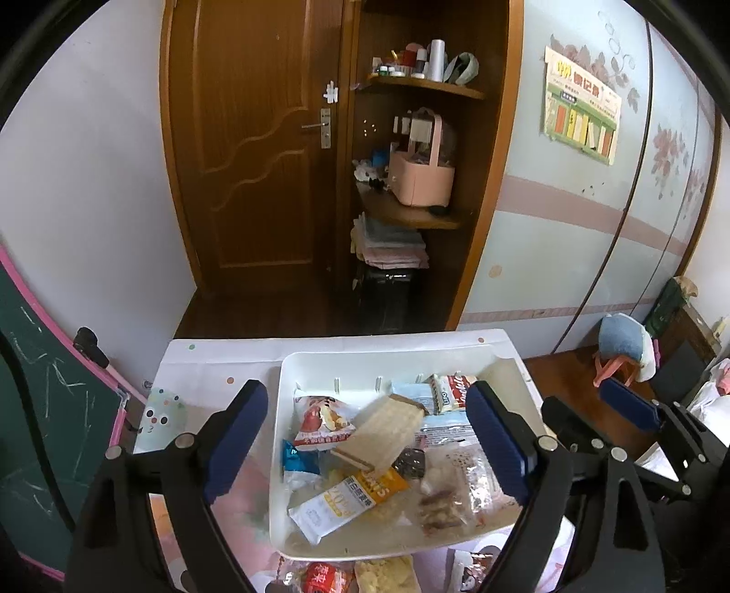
Find a tan wafer pack and give the pixel. Answer: 382,434
Along the viewing direction, how far away is the point at 435,472? Answer: 0.280 meters
For this image, determine the depth of the white tray near 292,365. Answer: 0.342 meters
